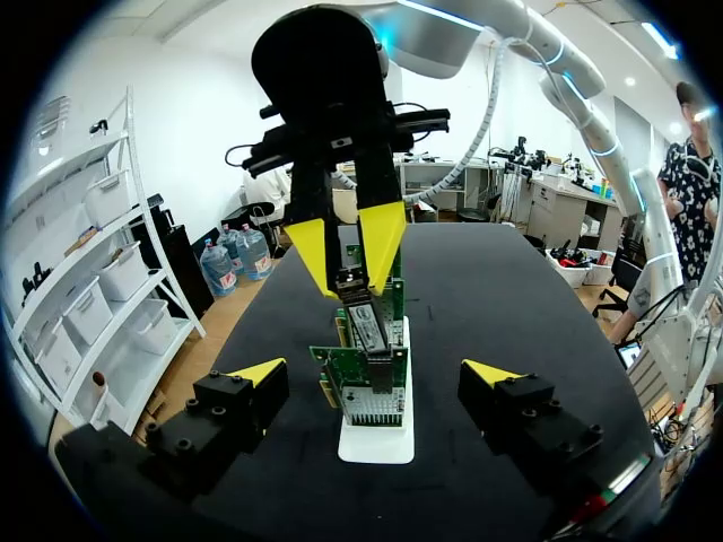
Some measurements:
Input: Which is further off, the port at pixel (x=369, y=359) or pixel (x=186, y=355)? Tell me briefly.
Output: I'd go with pixel (x=186, y=355).
Input: How do pixel (x=415, y=352) and the module at pixel (x=364, y=323) compare, which is closer to the camera? Tell me briefly.
Output: Closer: the module at pixel (x=364, y=323)
Input: Please verify whether the lens is less than 4000 millimetres from pixel (x=206, y=224).
Output: Yes
Input: Say the depth of pixel (x=340, y=195). Tell me briefly.
Output: Pixel (x=340, y=195) sits about 1714 millimetres away.
Input: What is the true 3D distance from the port at pixel (x=369, y=359) to the module at pixel (x=364, y=323)? Tell me briefly.
Output: That's roughly 28 millimetres.
Input: Which is more close to camera, pixel (x=199, y=208) or pixel (x=246, y=346)? Tell me briefly.
Output: Should be pixel (x=246, y=346).
Input: Calculate the distance from pixel (x=206, y=224) to pixel (x=186, y=355). Tell me briefly.
Output: Somewhere around 1362 millimetres.
